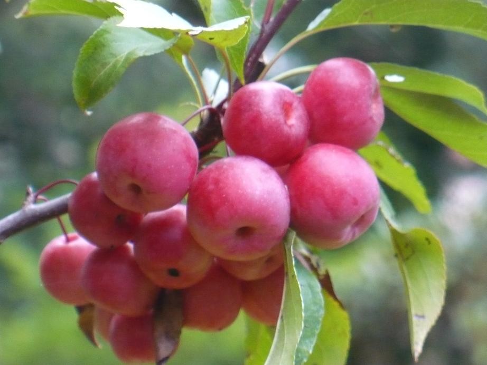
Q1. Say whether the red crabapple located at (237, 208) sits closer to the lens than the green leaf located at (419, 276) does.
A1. yes

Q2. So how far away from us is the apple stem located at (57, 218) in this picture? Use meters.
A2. 0.345 m

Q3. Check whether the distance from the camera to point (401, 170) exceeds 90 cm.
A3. no

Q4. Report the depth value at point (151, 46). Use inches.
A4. 12.2 in

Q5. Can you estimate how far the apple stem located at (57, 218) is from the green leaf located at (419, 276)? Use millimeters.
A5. 119 mm

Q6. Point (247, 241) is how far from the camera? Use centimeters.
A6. 29.2 cm

